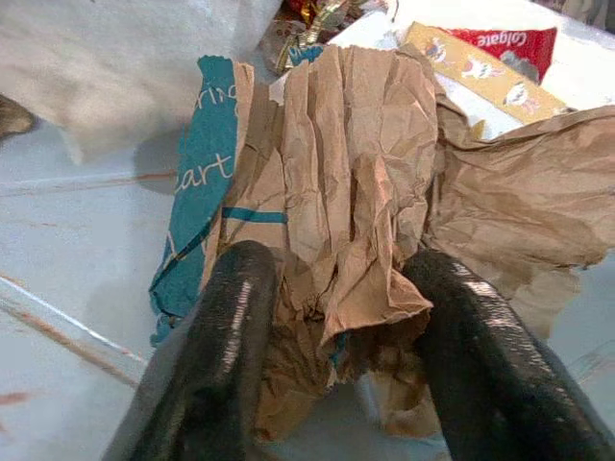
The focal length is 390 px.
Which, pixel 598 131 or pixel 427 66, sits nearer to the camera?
pixel 598 131

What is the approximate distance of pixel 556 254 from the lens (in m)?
0.11

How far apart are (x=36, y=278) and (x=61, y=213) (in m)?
0.02

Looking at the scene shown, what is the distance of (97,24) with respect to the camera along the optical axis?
12.9cm

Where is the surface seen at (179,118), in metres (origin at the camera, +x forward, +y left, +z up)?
(0.145, 0.048, 0.041)

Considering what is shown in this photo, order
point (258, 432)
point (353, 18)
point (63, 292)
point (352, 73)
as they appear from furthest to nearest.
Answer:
1. point (353, 18)
2. point (352, 73)
3. point (63, 292)
4. point (258, 432)

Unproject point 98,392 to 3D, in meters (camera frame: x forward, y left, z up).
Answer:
(0.090, 0.049, -0.038)

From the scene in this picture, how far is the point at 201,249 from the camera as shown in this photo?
104mm

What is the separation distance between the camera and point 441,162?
0.435 feet

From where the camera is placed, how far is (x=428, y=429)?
9.5 centimetres

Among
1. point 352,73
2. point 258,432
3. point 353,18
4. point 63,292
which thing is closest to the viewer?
point 258,432

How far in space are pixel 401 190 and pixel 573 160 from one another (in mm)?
55

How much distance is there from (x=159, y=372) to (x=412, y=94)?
0.347 ft

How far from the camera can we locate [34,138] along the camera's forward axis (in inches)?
5.12

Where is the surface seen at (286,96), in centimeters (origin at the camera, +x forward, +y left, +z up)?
(12.3, 0.7, 4.2)

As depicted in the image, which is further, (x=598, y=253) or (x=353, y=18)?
(x=353, y=18)

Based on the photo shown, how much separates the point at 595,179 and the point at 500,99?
0.06 m

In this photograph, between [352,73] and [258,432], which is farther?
[352,73]

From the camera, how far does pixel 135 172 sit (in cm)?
13.4

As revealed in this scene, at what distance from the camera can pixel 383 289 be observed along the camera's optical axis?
81 millimetres

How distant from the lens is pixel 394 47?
0.17m

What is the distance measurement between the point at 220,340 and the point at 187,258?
46 mm

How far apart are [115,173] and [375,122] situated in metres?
0.09
